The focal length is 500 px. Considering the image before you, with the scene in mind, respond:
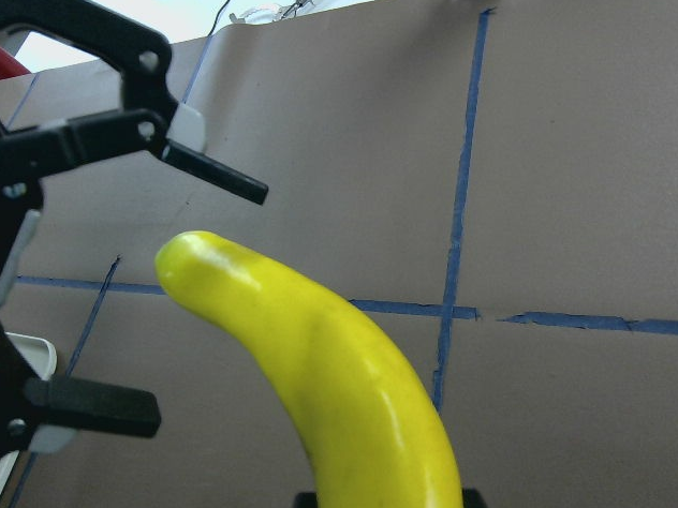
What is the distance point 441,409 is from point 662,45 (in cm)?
37.1

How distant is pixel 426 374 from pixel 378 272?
0.332 feet

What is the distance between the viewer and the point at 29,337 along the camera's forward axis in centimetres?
57.4

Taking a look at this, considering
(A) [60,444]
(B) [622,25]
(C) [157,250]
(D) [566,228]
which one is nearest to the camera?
(A) [60,444]

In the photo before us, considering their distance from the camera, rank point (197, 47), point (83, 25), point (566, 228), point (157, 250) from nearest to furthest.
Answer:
1. point (83, 25)
2. point (566, 228)
3. point (157, 250)
4. point (197, 47)

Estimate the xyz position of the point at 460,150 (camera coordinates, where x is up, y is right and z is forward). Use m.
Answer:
(0.097, 0.114, 0.465)

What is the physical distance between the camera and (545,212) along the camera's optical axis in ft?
1.330

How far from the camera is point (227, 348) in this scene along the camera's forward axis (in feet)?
1.534

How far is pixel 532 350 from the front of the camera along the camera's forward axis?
36.1cm

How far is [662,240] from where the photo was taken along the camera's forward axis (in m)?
0.360

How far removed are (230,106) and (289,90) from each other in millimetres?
85

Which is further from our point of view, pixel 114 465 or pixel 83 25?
pixel 114 465

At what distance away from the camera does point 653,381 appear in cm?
32.4

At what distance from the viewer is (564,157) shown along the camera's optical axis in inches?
16.55

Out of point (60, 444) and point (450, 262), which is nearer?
point (60, 444)

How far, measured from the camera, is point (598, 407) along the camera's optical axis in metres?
0.330

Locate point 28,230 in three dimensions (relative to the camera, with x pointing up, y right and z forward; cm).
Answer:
(0.8, -10.9, 17.4)

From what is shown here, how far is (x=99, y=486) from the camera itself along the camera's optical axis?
456mm

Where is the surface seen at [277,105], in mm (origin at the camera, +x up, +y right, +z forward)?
(179, -74, 598)

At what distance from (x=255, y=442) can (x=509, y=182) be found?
0.309m

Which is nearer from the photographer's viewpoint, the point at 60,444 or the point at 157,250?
the point at 60,444

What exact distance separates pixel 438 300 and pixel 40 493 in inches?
16.63

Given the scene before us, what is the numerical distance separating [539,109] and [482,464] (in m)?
0.310
